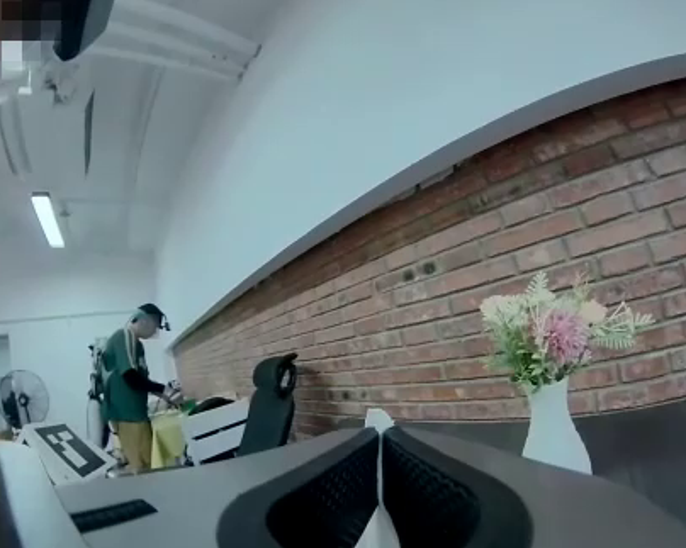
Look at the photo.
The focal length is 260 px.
Determine whether the spot at pixel (185, 187) or the spot at pixel (438, 338) is closer to the camera. Tell me briefly.
Answer:
Going with the spot at pixel (438, 338).
Any idea how far the spot at pixel (513, 358) is from the spot at pixel (179, 272)? Tell me briefly.
Answer:
I'd say 2.787 m.
Give me the range from the camera to the spot at pixel (281, 408). Tell me briefly.
Answer:
Its depth is about 0.817 m.
Range to the spot at pixel (613, 423)? Tell me briefly.
Answer:
It's about 0.282 m away.
From this vantage point, how far off is the spot at pixel (179, 272)? Tell me briefly.
Answer:
About 2.370 m from the camera.
Compute the depth of the spot at pixel (427, 258) in camera coordinates. Tell me briefly.
Answer:
Around 0.689 m.
